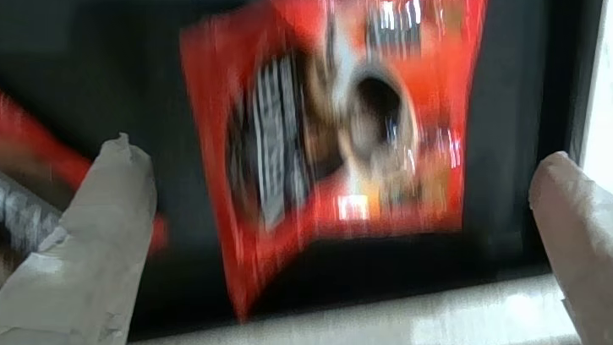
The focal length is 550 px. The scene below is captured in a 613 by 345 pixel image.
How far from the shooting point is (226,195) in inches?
5.07

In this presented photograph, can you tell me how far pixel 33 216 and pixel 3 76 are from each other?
37 millimetres

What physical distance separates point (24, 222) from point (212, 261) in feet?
0.17

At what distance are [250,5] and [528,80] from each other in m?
0.07

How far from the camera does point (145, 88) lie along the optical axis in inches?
5.10

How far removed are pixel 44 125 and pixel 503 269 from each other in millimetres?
136

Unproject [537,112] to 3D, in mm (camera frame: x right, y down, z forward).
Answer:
(61, -16, 145)

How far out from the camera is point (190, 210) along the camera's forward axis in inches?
5.87

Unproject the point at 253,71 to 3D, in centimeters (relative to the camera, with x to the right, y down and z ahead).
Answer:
(-1.1, -2.2, 12.0)

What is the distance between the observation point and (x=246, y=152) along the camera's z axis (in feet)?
0.41

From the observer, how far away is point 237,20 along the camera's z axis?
12.4cm

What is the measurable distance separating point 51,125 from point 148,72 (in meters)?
0.03

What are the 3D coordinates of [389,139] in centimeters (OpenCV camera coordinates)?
(2.0, -0.8, 13.0)

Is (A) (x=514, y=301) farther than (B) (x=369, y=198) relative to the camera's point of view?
Yes

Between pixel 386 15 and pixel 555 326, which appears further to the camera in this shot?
pixel 555 326

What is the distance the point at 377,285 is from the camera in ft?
0.54

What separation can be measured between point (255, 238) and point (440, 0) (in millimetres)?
68

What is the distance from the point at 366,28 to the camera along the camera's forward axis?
0.12m

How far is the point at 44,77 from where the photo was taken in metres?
0.13

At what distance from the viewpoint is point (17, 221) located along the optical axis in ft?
0.47

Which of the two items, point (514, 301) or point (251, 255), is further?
point (514, 301)
